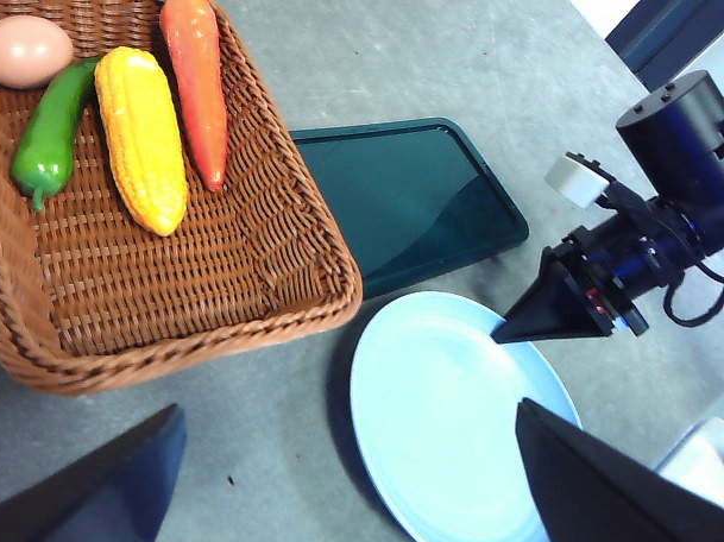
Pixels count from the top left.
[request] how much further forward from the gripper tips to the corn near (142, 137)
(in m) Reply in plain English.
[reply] The remaining forward travel before the fingers are even with the corn near (142, 137) is 0.238 meters.
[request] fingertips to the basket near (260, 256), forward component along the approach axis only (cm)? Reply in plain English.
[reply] The remaining forward travel before the fingers are even with the basket near (260, 256) is 25.2 centimeters.
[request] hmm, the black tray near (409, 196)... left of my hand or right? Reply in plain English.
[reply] With respect to the fingers, the black tray near (409, 196) is located on the right.
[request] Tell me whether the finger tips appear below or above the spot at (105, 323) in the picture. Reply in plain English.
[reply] In the picture, the finger tips are below the spot at (105, 323).
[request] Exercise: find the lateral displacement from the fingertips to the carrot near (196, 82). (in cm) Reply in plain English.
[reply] The off-center distance of the carrot near (196, 82) from the gripper centerline is 11.0 centimeters left.
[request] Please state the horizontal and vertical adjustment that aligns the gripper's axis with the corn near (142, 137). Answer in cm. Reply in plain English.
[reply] To line the gripper up with the corn near (142, 137) in its own frame, it should move 13.0 centimeters left and 4.0 centimeters up.
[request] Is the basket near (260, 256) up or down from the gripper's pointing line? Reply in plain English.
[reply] To aim directly at the basket near (260, 256), the end effector must shift, in its own frame, down.
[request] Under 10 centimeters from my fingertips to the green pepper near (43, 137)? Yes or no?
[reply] no
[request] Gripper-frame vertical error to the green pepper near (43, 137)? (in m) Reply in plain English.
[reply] The up/down move of the end effector in its own frame that lines it up with the green pepper near (43, 137) is 0.041 meters up.
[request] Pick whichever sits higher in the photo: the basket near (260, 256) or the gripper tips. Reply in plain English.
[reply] In the photo, the basket near (260, 256) appears higher than the gripper tips.
